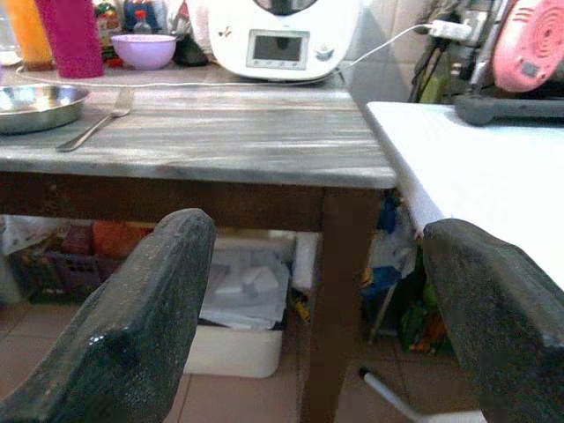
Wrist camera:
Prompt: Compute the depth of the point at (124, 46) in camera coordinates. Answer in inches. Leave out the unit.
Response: 29.7

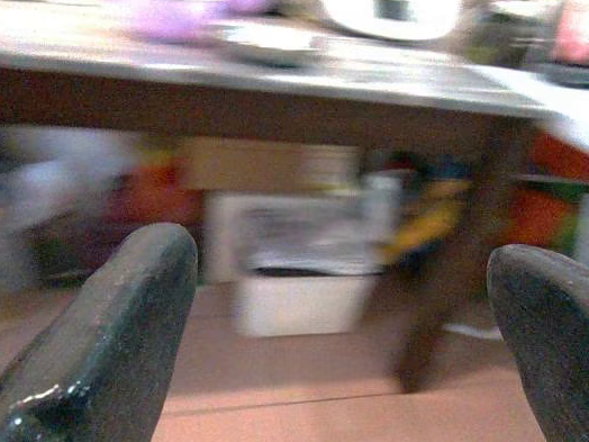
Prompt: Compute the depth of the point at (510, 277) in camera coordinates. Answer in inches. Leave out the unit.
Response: 3.6

